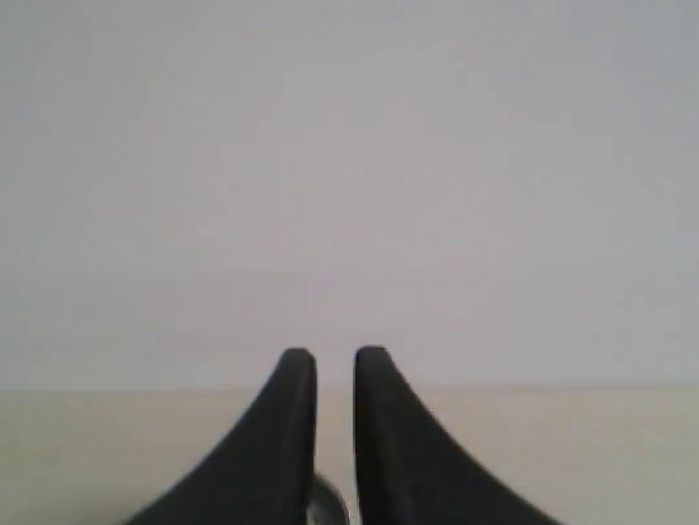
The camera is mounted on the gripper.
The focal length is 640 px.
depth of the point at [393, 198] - 62.2 cm
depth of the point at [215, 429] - 70.8 cm
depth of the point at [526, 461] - 64.7 cm
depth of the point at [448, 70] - 55.6 cm
